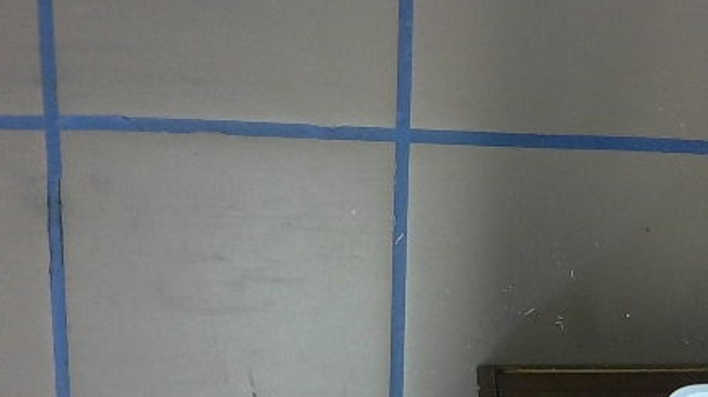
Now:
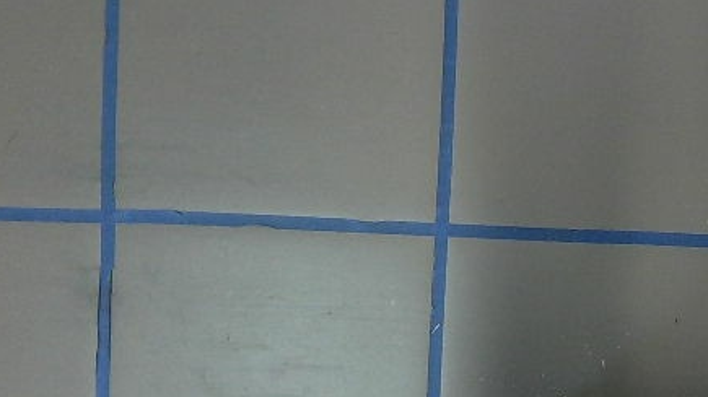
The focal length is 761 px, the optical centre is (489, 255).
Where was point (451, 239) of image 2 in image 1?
[413, 146]
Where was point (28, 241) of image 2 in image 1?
out of view
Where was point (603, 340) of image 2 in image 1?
[571, 250]
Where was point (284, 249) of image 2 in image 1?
[238, 157]
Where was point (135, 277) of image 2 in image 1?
[84, 187]
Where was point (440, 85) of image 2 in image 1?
out of view
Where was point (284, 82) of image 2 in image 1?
out of view
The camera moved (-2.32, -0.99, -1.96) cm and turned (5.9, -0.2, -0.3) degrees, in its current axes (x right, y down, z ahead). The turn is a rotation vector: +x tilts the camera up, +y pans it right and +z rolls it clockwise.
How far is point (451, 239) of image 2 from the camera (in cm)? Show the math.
In image 1: (413, 146)
Lens distortion: small
Without the rotation = (413, 146) rotated by (-5.9, 0.2, 0.3) degrees = (417, 225)
Parallax in x = 417 − 451 = -34 px
Pixels from centre = 417 − 489 = -72 px
Depth = (focal length × move right − pixels from centre × move ahead) ÷ parallax = (761 × (-2.32) − (-72) × (-1.96)) ÷ (-34) = (-1765.52 − 141.12) ÷ (-34) = -1906.64 ÷ (-34) = 56.1 cm
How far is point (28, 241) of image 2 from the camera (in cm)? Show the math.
In image 1: out of view, so can't triangulate
Depth by eye ≈ 54.7 cm
